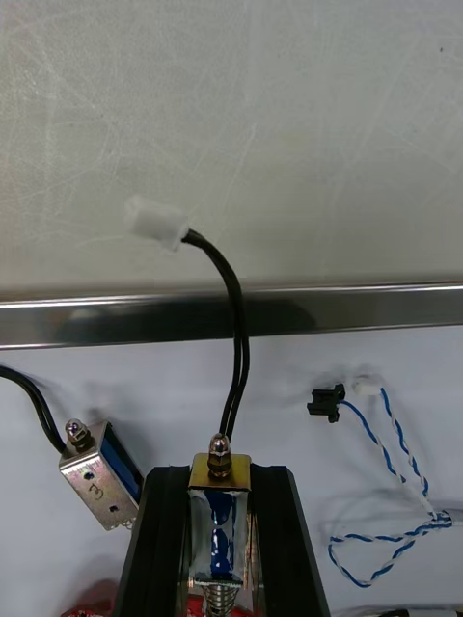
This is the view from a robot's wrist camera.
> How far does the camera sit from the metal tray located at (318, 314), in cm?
8.8 centimetres
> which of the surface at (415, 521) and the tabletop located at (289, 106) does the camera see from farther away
the surface at (415, 521)
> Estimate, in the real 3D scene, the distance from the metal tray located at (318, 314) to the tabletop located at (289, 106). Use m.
0.059 metres
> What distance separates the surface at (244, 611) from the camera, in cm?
14.1 centimetres
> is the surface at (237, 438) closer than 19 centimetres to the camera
yes
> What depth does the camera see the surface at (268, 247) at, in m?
0.115 metres
